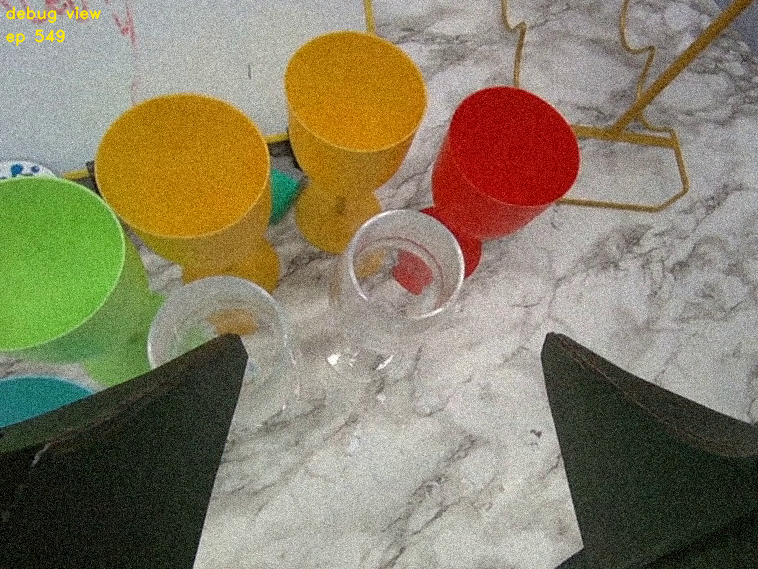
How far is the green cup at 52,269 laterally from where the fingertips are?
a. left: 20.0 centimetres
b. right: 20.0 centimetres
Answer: a.
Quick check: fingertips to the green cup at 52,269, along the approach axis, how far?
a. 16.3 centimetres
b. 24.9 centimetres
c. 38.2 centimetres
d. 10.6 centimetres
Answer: d.
